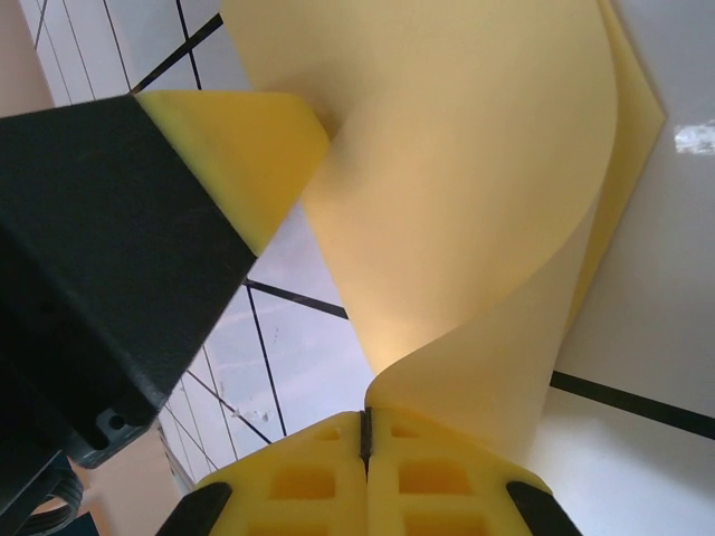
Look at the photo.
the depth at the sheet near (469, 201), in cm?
9.3 cm.
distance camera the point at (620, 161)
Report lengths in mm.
Approximately 68 mm.
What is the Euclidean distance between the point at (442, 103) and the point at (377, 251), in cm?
Just about 4.4 cm.
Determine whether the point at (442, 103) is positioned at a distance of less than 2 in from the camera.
no
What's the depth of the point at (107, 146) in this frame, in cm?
7.7 cm from the camera.
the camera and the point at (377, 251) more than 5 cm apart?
yes
